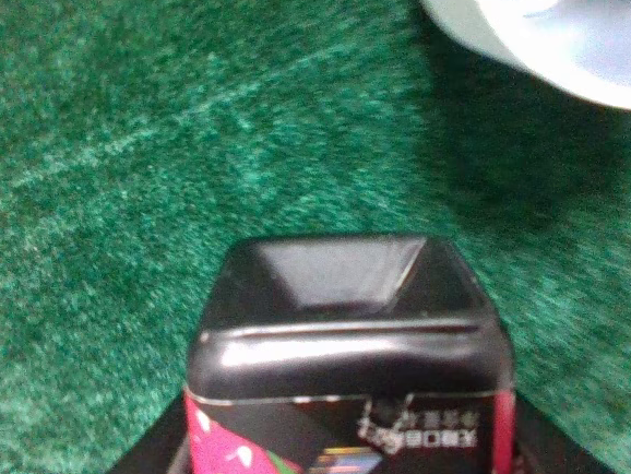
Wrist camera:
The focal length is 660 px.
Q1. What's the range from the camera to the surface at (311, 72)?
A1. 20.4 cm.

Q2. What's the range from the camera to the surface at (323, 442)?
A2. 8.2 cm.

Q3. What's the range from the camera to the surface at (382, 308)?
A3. 8.6 cm.

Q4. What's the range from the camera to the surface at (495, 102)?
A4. 20.5 cm.

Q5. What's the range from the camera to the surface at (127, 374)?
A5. 24.2 cm.

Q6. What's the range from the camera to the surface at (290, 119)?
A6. 20.9 cm.

